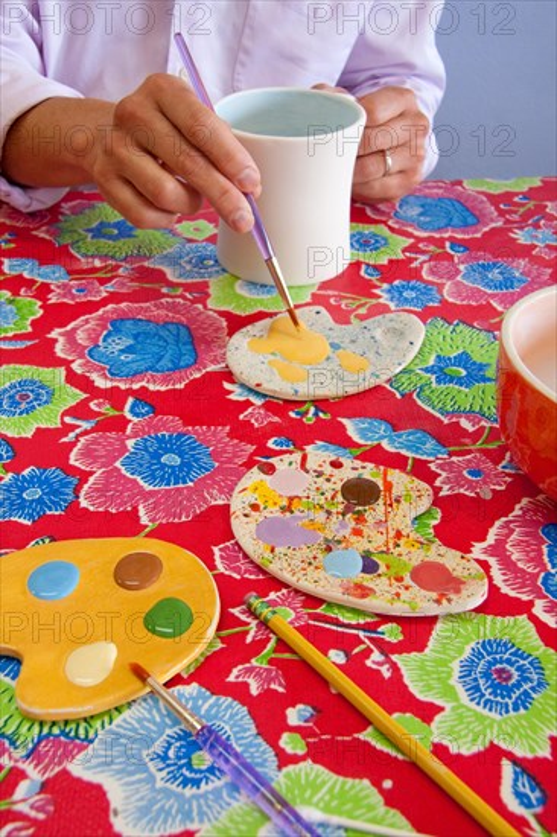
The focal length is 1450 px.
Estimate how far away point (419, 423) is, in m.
0.716
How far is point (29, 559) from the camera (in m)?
0.623
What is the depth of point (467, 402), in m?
0.731
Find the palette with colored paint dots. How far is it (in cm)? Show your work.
Location: (350, 534)
Endpoints: (238, 486), (484, 595)
Apparent size = √((484 − 238)² + (595 − 486)²) = 269 px
Physical size ≈ 11.9 cm
Depth = focal length × physical size ÷ apparent size = 1450 × 11.9 ÷ 269 = 64.1 cm
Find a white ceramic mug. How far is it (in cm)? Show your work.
Location: (296, 180)
Endpoints: (291, 285), (299, 89)
Apparent size = √((299 − 291)² + (285 − 89)²) = 196 px
Physical size ≈ 10.9 cm
Depth = focal length × physical size ÷ apparent size = 1450 × 10.9 ÷ 196 = 80.6 cm
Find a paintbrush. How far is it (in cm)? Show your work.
Location: (253, 206)
Endpoints: (177, 32), (299, 327)
Apparent size = √((299 − 177)² + (327 − 32)²) = 319 px
Physical size ≈ 17.4 cm
Depth = focal length × physical size ÷ apparent size = 1450 × 17.4 ÷ 319 = 79.1 cm
